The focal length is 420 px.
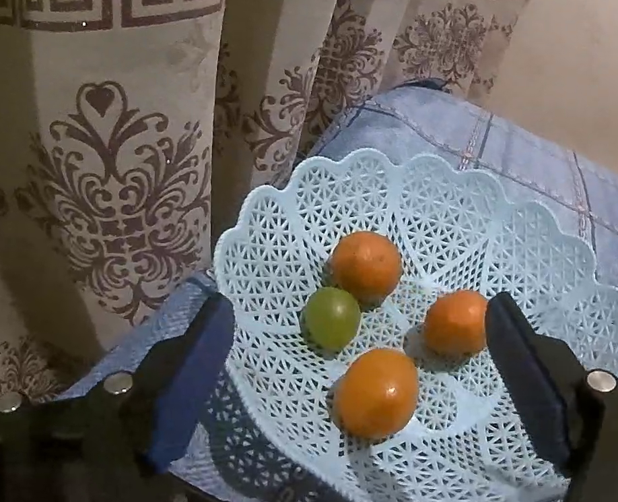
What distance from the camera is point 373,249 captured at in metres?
0.21

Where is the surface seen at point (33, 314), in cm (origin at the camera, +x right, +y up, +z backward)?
(-18.6, -4.9, -23.3)

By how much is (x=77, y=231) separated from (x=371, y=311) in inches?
6.23

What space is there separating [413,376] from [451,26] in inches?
21.39

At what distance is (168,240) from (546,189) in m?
0.33

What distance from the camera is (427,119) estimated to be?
0.39 meters

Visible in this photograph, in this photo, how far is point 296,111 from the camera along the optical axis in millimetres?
260

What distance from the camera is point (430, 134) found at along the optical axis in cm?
37.6

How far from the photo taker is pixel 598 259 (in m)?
0.28

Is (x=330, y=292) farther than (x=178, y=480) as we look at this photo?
Yes

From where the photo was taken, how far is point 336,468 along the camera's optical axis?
13.6 centimetres

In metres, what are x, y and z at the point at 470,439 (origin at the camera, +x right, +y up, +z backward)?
(0.074, -0.094, -0.176)

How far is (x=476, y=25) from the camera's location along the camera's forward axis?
0.57 m

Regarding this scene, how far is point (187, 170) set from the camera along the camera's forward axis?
7.29 inches

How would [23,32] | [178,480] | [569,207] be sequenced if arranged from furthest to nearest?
[569,207], [178,480], [23,32]

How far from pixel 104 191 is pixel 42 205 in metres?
0.05

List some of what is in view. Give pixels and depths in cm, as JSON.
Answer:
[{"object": "basket", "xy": [577, 263], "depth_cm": 21.3}]

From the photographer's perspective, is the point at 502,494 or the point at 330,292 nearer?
the point at 502,494
